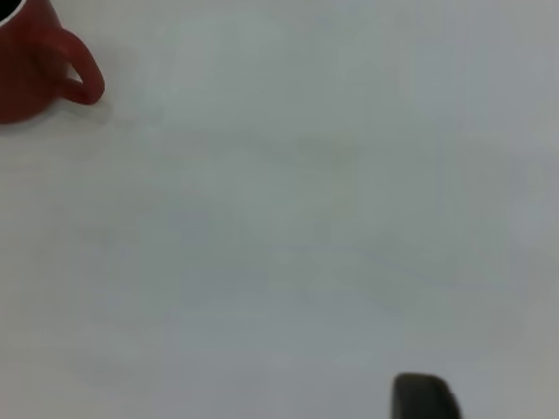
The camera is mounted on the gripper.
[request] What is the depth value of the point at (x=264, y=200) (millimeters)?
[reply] 547
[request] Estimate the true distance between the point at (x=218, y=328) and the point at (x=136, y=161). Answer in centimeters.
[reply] 13.3
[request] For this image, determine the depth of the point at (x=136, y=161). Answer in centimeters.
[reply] 55.7
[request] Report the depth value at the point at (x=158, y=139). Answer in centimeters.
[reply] 56.6
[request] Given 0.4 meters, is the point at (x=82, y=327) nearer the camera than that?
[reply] No.
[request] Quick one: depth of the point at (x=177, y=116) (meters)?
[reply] 0.576
